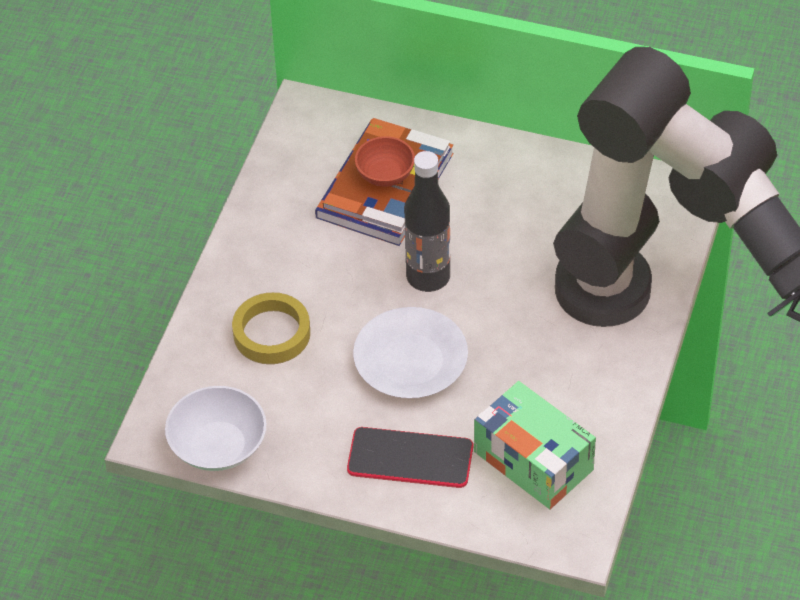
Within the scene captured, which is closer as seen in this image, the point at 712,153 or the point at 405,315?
the point at 712,153

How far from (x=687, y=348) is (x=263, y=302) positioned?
30.73 inches

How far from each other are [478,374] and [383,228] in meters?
0.267

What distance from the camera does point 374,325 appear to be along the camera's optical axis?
330.3cm

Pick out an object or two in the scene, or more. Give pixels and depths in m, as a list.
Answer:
- bottle [427,228]: 3.257 m
- box [534,444]: 3.111 m

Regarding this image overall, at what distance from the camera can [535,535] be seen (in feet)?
10.215

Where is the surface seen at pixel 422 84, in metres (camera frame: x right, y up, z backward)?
(0.032, 0.303, -3.529)

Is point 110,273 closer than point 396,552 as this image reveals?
No

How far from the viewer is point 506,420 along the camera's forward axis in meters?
3.135

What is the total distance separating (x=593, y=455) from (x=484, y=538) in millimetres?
174

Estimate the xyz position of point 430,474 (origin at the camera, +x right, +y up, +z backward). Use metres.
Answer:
(0.038, -0.220, -3.164)

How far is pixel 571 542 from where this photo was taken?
10.190ft

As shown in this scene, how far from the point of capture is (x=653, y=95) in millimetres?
3004

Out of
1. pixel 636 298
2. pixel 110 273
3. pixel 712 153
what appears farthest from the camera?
pixel 110 273

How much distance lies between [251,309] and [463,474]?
1.250 ft

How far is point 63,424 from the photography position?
397.8 centimetres

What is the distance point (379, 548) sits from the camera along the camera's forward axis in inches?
150.36

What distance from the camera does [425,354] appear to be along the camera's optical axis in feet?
10.789
